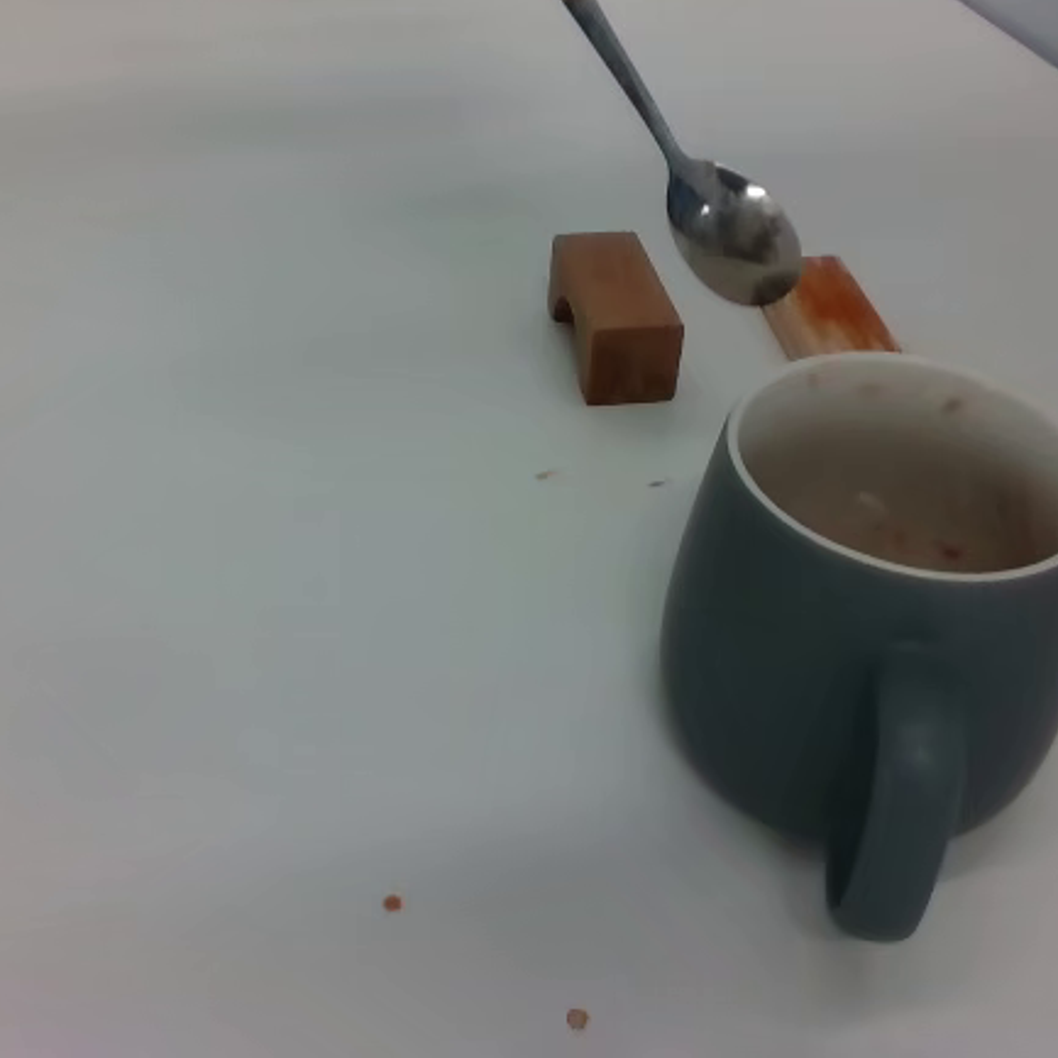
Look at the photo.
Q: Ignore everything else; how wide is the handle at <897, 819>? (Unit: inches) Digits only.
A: 0.8
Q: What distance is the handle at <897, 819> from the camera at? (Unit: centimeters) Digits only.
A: 28.6
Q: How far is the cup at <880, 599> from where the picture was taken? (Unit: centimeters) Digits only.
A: 29.5
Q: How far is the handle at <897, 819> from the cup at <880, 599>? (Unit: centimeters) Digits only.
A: 4.2
